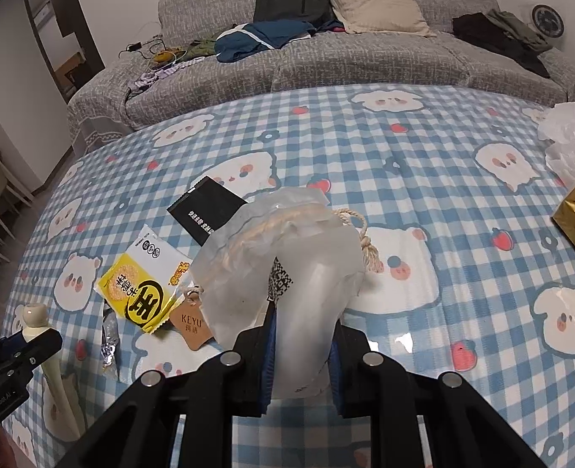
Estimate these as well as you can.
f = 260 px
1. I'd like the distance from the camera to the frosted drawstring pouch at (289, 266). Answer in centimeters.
12.3
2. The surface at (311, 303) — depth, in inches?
4.3
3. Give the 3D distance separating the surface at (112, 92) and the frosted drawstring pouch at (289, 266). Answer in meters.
1.101
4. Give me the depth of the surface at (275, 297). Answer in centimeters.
11.8
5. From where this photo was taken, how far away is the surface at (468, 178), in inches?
8.7
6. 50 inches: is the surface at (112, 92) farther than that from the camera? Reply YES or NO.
NO
